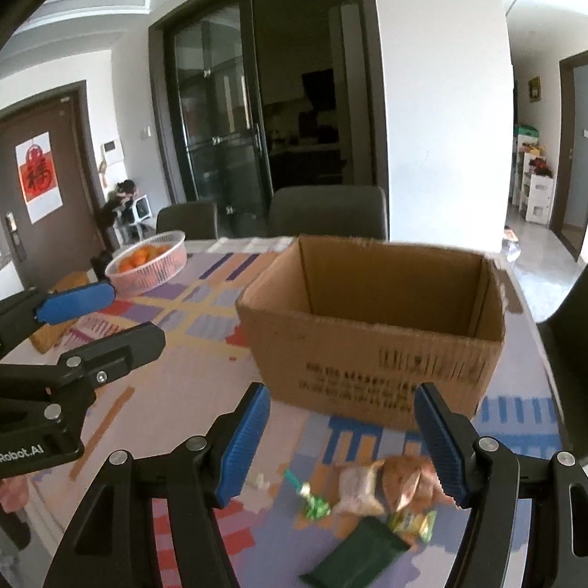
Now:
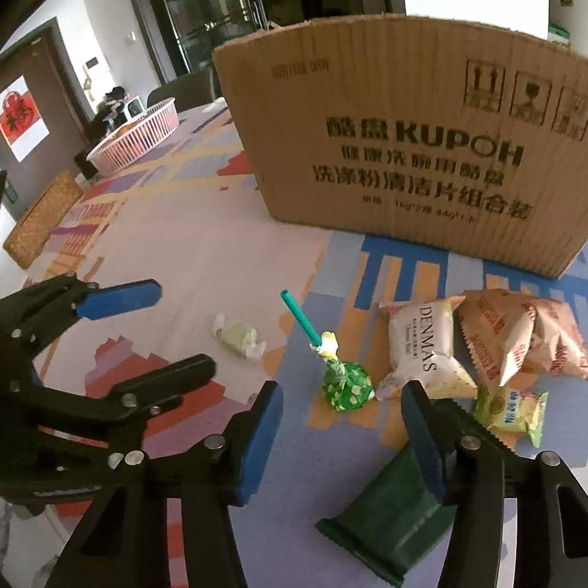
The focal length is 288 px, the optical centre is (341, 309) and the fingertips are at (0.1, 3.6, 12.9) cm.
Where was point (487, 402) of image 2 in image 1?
[395, 517]
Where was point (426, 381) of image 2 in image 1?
[356, 508]
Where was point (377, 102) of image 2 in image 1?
[333, 361]
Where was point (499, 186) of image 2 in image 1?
[405, 400]
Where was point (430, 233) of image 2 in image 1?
[370, 417]
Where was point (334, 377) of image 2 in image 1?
[308, 503]
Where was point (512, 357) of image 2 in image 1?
[404, 495]
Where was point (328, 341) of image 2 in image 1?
[305, 488]
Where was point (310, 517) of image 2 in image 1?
[293, 576]
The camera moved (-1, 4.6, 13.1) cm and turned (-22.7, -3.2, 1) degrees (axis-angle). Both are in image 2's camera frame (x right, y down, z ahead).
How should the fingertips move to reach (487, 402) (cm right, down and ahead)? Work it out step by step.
In image 1: (395, 517)
Lens distortion: noticeable, but triangulation still works here
Corrected for the turn = (395, 517) rotated by (22.7, 3.2, -1) degrees = (404, 377)
Disparity in x = 404 - 487 = -83 px
Pixels from centre = 404 - 341 = 63 px
Depth = (focal length * move right - pixels from centre * move ahead) / disparity = (288 * (-1) - 63 * 13.1) / (-83) = (-288 - 825.3) / (-83) = -1113.3 / (-83) = 13.4 cm
Right of the camera: about 7.8 cm
Down from the camera: about 5.0 cm
Offset = (right, down, depth) - fingertips = (7.8, 5.0, 13.4) - (0.1, 3.6, 12.9) = (7.7, 1.4, 0.5) cm
If I closed now, would that point be between the fingertips? no
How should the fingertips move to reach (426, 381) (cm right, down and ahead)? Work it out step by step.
In image 1: (356, 508)
Lens distortion: noticeable, but triangulation still works here
Corrected for the turn = (356, 508) rotated by (22.7, 3.2, -1) degrees = (371, 370)
Disparity in x = 371 - 426 = -55 px
Pixels from centre = 371 - 341 = 30 px
Depth = (focal length * move right - pixels from centre * move ahead) / disparity = (288 * (-1) - 30 * 13.1) / (-55) = (-288 - 393) / (-55) = -681 / (-55) = 12.4 cm
Right of the camera: about 3.8 cm
Down from the camera: about 3.3 cm
Offset = (right, down, depth) - fingertips = (3.8, 3.3, 12.4) - (0.1, 3.6, 12.9) = (3.7, -0.3, -0.5) cm
If I closed now, would that point be between the fingertips? maybe
